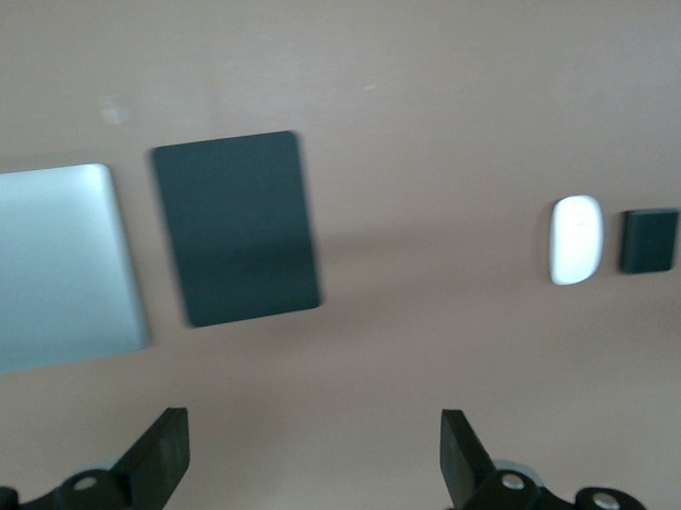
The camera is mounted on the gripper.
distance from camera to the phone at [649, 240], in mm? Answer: I'd say 555 mm.
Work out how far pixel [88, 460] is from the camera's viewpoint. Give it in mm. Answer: 519 mm from the camera.
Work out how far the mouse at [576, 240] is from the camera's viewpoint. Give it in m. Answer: Approximately 0.542 m.
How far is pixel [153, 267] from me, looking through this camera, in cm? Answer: Pixel [153, 267] sits about 48.1 cm away.
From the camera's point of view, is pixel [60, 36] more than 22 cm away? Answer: yes
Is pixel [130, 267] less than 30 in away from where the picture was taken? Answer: yes
